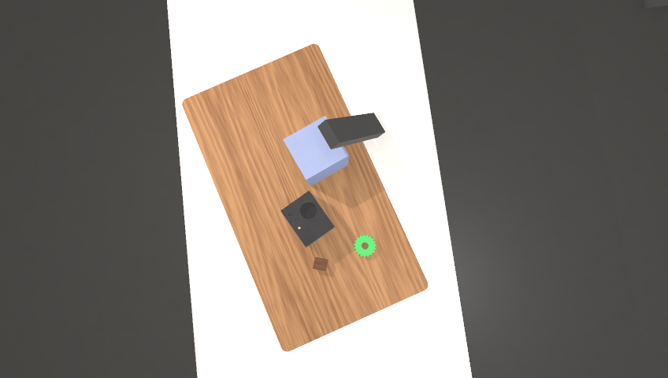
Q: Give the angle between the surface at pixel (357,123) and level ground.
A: 51 deg
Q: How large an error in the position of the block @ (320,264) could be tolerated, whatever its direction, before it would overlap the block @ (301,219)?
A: 3.0 cm
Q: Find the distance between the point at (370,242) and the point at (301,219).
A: 17.3 cm
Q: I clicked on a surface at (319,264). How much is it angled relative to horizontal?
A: 1 deg
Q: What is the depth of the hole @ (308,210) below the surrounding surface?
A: 1.9 cm
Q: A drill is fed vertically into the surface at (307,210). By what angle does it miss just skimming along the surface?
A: 90 deg
